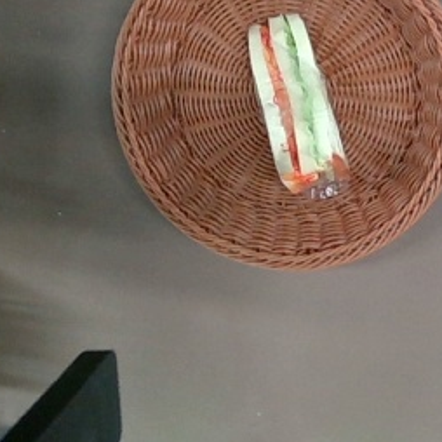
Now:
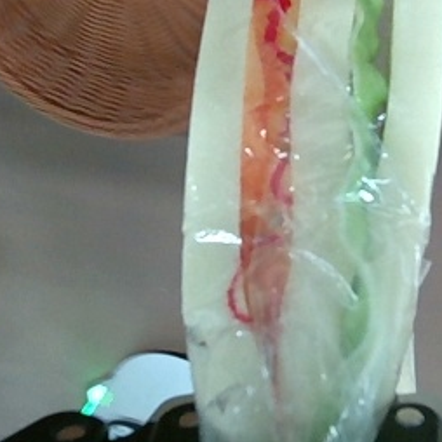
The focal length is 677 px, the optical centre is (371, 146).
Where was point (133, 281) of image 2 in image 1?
[226, 405]
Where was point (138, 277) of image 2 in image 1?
[232, 402]
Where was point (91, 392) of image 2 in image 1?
out of view
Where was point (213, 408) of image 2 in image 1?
moved
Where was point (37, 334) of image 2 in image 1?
out of view
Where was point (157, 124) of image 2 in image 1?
[315, 258]
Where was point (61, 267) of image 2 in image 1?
[149, 389]
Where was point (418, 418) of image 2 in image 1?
on the gripper
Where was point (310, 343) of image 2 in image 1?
out of view
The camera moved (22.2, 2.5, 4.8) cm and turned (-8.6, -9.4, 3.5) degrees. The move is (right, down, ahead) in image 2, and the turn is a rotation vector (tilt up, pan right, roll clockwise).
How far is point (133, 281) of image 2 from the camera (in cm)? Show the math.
Match in image 1: (226, 405)
Lens distortion: small
Corrected for the turn = (226, 405) rotated by (8.6, 9.4, -3.5) degrees = (355, 295)
Disparity in x = 355 - 133 = 222 px
Pixels from centre = 355 - 371 = -16 px
Depth = (focal length * move right - pixels from centre * move ahead) / disparity = (677 * 22.2 - (-16) * 4.8) / 222 = (15029.4 - (-76.8)) / 222 = 15106.2 / 222 = 68.0 cm
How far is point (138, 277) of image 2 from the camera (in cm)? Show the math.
Match in image 1: (232, 402)
Lens distortion: small
Corrected for the turn = (232, 402) rotated by (8.6, 9.4, -3.5) degrees = (360, 292)
Disparity in x = 360 - 138 = 222 px
Pixels from centre = 360 - 371 = -11 px
Depth = (focal length * move right - pixels from centre * move ahead) / disparity = (677 * 22.2 - (-11) * 4.8) / 222 = (15029.4 - (-52.8)) / 222 = 15082.2 / 222 = 67.9 cm
